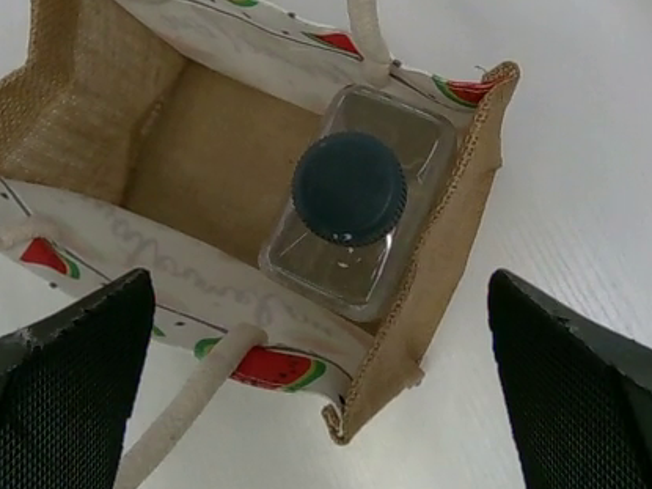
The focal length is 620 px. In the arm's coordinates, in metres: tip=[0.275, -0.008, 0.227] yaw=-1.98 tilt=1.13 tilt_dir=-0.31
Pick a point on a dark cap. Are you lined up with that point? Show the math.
Dark cap: pixel (349, 205)
Going straight down, the gripper lands at: (359, 297)
Gap right in the image: about 0.002 m
Gap up in the image: about 0.026 m
Image right, in the arm's axes = (cos(yaw), sin(yaw)) = (cos(-1.98), sin(-1.98)) = (-0.398, -0.917)
Image up, in the arm's axes = (-sin(yaw), cos(yaw)) = (0.917, -0.398)
Move = gap right * image right + gap up * image up = 0.002 * (-0.398, -0.917) + 0.026 * (0.917, -0.398) = (0.023, -0.012) m
Goal = tip + move = (0.275, -0.008) + (0.023, -0.012) = (0.298, -0.020) m
Distance to move = sqrt(0.023^2 + (-0.012)^2) = 0.026 m
Lined up (within 0.02 m)? 0.026 >= 0.02, so no
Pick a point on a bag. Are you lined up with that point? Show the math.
Bag: pixel (82, 112)
Going straight down, the gripper lands at: (359, 297)
Gap right in the image: about -0.141 m
Gap up in the image: about 0.094 m
Image right, in the arm's axes = (cos(yaw), sin(yaw)) = (cos(-1.98), sin(-1.98)) = (-0.398, -0.917)
Image up, in the arm's axes = (-sin(yaw), cos(yaw)) = (0.917, -0.398)
Move = gap right * image right + gap up * image up = -0.141 * (-0.398, -0.917) + 0.094 * (0.917, -0.398) = (0.142, 0.092) m
Goal = tip + move = (0.275, -0.008) + (0.142, 0.092) = (0.417, 0.084) m
Distance to move = sqrt(0.142^2 + 0.092^2) = 0.169 m
Lined up (within 0.02 m)? 0.169 >= 0.02, so no
